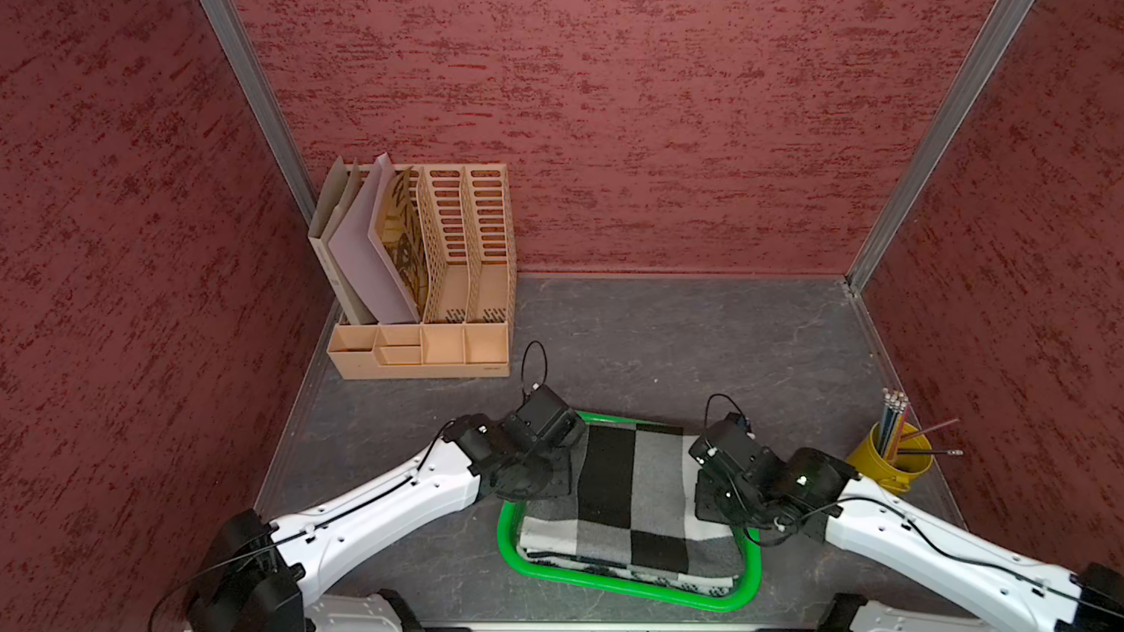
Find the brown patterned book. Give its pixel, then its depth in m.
(400, 225), 1.026 m
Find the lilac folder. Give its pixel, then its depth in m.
(376, 289), 1.043 m
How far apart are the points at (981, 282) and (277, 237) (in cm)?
124.5
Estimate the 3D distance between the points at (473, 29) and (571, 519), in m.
0.76
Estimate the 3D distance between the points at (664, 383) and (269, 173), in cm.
82.9
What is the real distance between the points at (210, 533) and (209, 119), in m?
0.64
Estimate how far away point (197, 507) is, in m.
0.79
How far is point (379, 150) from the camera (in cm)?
101.9
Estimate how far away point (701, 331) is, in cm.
113.8
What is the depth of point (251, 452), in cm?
93.4
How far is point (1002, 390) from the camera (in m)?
0.85
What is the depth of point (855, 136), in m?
1.00
